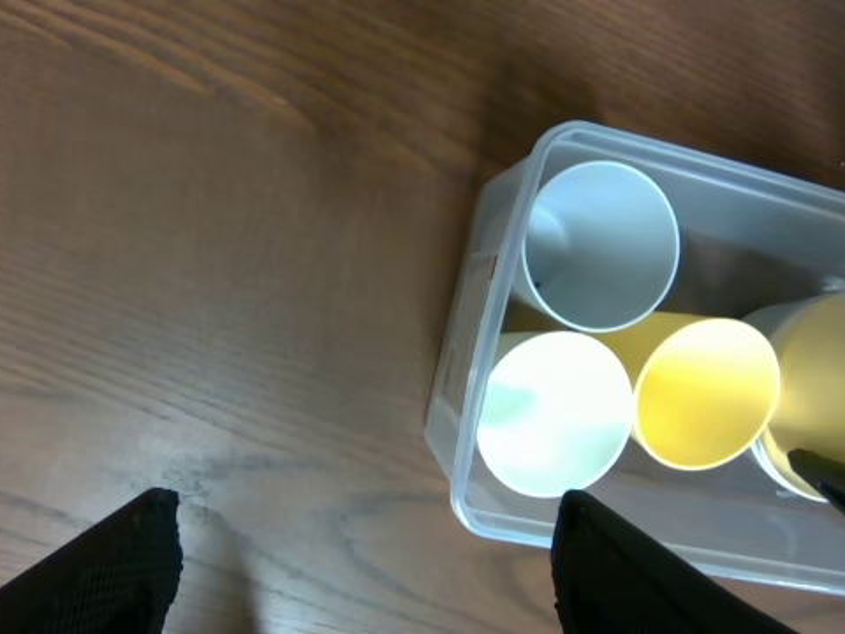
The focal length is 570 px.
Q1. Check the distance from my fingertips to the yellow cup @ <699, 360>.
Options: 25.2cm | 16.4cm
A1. 25.2cm

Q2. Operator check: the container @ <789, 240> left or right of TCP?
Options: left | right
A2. right

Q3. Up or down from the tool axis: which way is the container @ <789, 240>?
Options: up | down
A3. down

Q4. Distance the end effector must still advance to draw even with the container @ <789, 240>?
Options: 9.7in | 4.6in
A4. 9.7in

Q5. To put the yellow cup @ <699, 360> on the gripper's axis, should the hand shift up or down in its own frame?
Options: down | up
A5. down

